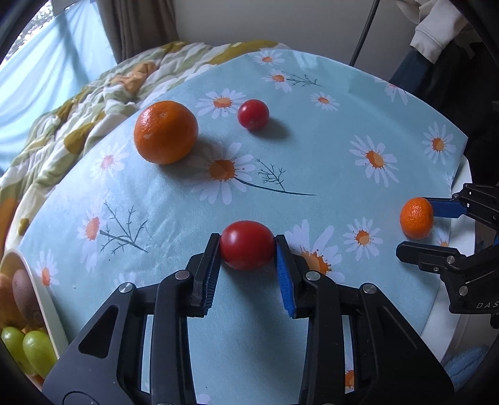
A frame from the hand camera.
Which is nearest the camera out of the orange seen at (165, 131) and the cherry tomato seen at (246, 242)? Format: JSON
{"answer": "cherry tomato"}
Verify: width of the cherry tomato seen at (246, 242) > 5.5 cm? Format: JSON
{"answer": false}
